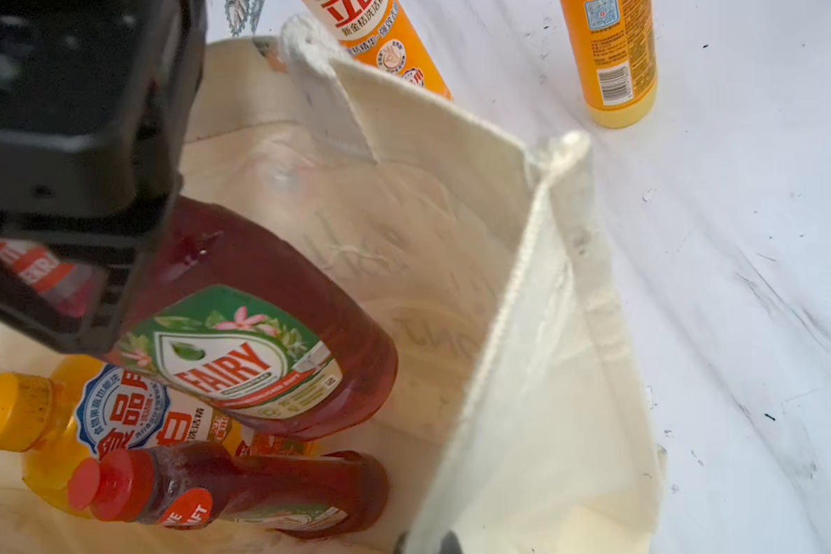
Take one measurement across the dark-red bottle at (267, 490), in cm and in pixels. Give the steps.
Physical size ≈ 18.8 cm
Edges: (71, 478), (386, 498)
Size in the image = √((386 − 71)² + (498 − 478)²) = 316 px
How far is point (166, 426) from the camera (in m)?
0.275
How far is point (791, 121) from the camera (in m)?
0.319
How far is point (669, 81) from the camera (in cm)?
36.9
